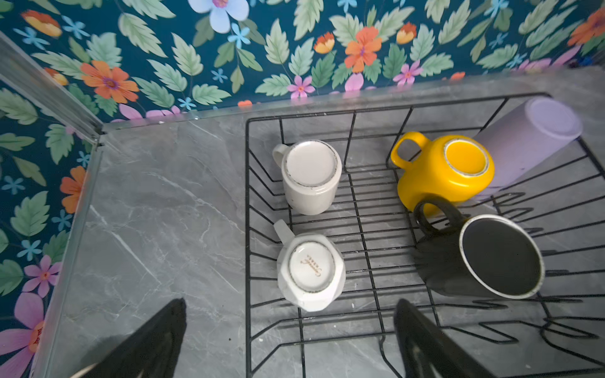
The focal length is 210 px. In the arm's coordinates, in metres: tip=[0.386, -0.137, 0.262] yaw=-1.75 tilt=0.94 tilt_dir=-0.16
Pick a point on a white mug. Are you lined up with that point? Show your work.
White mug: pixel (308, 272)
Spot straight below the gripper: (292, 309)
Offset right in the picture ≈ 0.017 m
Offset up in the picture ≈ 0.030 m
Picture right, in the arm's axes = (cos(yaw), sin(yaw)) = (cos(-1.75), sin(-1.75)) = (-0.178, -0.984)
Picture up, in the arm's axes = (-sin(yaw), cos(yaw)) = (0.984, -0.178)
Move = offset right * picture right + offset up * picture up = 0.017 * (-0.178, -0.984) + 0.030 * (0.984, -0.178) = (0.026, -0.022) m
Goal = tip + move = (0.386, -0.137) + (0.026, -0.022) = (0.412, -0.159) m
Length of the move = sqrt(0.026^2 + (-0.022)^2) = 0.034 m
Lined up (within 0.02 m)? 0.034 >= 0.02, so no
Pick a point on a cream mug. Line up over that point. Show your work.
Cream mug: pixel (308, 176)
Spot straight below the gripper: (292, 309)
Offset right in the picture ≈ 0.024 m
Offset up in the picture ≈ 0.145 m
Picture right, in the arm's axes = (cos(yaw), sin(yaw)) = (cos(-1.75), sin(-1.75)) = (-0.178, -0.984)
Picture up, in the arm's axes = (-sin(yaw), cos(yaw)) = (0.984, -0.178)
Move = offset right * picture right + offset up * picture up = 0.024 * (-0.178, -0.984) + 0.145 * (0.984, -0.178) = (0.138, -0.049) m
Goal = tip + move = (0.386, -0.137) + (0.138, -0.049) = (0.524, -0.186) m
Length of the move = sqrt(0.138^2 + (-0.049)^2) = 0.146 m
Lined up to begin with (within 0.02 m)? 0.146 >= 0.02, so no
